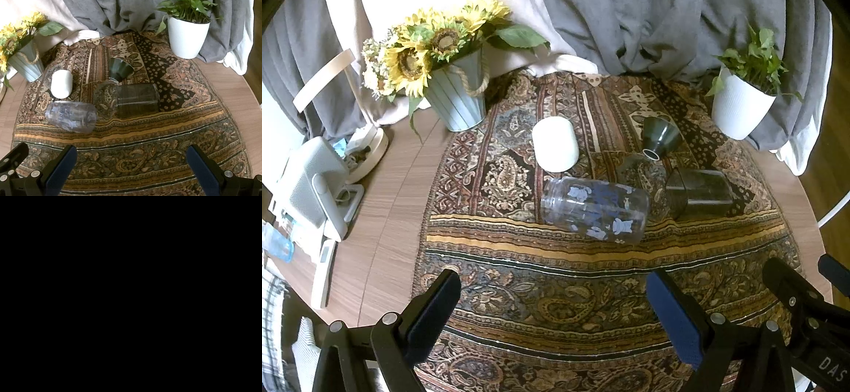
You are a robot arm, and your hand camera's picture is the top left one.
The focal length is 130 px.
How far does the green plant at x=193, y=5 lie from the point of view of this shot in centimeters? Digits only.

24.7

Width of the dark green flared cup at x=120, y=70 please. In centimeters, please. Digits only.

6.8

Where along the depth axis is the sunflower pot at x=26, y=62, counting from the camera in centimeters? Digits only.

36.0

